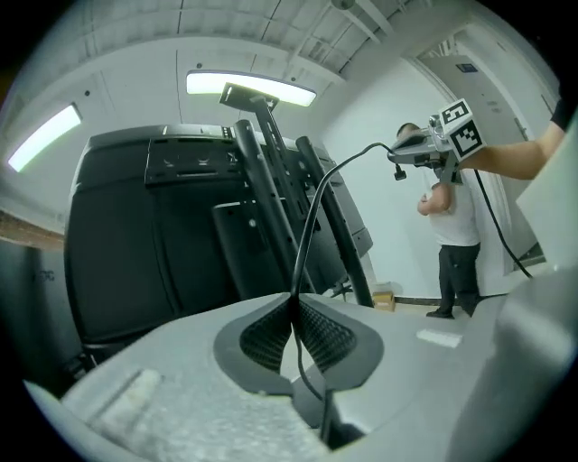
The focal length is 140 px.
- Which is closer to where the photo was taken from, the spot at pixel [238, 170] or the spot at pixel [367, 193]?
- The spot at pixel [238, 170]
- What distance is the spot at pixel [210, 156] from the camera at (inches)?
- 9.8 inches
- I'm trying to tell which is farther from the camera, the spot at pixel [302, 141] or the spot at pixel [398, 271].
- The spot at pixel [398, 271]
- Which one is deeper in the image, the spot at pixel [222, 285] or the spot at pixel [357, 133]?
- The spot at pixel [357, 133]
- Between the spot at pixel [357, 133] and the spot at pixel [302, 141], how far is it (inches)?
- 52.0 inches
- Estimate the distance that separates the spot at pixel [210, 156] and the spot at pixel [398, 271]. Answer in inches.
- 69.5 inches
